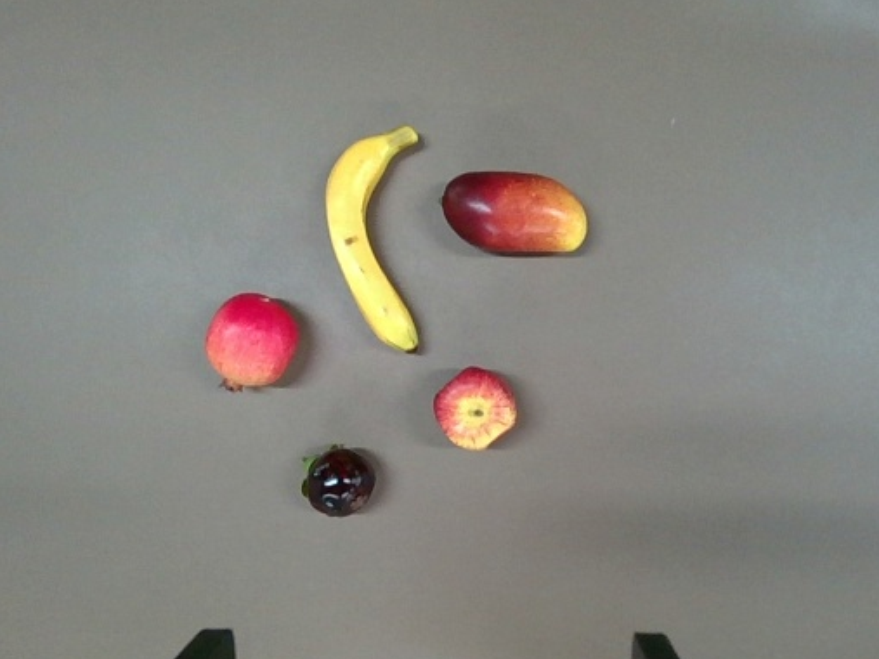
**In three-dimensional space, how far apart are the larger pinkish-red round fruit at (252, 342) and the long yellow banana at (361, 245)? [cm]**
12.2 centimetres

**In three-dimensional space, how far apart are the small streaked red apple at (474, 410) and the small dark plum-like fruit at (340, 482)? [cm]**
13.4 centimetres

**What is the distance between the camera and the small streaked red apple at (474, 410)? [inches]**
21.8 inches

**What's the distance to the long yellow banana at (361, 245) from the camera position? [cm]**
57.0 centimetres

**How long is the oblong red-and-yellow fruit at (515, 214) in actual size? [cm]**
11.9 centimetres

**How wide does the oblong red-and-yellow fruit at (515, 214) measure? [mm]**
65 millimetres

